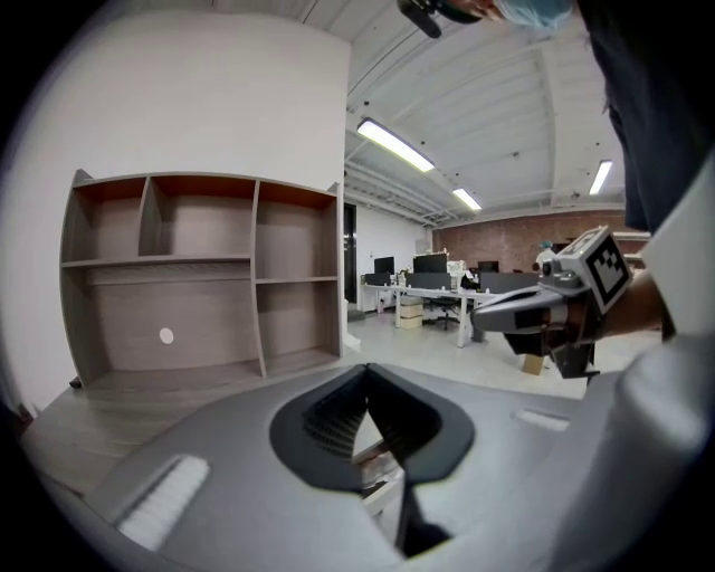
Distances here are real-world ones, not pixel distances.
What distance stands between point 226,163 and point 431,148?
272.1cm

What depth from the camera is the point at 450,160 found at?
2189 millimetres

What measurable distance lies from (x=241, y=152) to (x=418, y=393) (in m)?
0.752

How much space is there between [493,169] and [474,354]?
306.0 cm

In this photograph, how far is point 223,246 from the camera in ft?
1.406

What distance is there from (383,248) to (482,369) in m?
3.484

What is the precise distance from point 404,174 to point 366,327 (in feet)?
9.721

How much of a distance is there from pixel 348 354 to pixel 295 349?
0.645 feet

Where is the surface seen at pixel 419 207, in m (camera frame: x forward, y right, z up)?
(4.148, 1.591, 2.065)

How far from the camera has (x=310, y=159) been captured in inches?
22.38

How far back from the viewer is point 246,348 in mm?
475

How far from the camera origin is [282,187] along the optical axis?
0.420m

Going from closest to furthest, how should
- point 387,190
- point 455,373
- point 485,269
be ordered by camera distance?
point 455,373
point 387,190
point 485,269

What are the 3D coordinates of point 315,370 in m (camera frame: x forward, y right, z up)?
(0.457, -0.132, -0.256)

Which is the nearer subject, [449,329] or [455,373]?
[455,373]

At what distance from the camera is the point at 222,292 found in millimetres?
431

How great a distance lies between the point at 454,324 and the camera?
300.9 centimetres

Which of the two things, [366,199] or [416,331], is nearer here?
[416,331]

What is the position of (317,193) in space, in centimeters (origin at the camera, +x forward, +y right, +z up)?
(48.1, -13.2, 28.3)

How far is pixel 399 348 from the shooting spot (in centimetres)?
217.9

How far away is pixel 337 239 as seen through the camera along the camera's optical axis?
1.731 ft

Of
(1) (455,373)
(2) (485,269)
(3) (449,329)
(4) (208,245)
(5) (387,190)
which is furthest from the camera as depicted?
(2) (485,269)

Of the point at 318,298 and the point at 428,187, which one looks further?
the point at 428,187
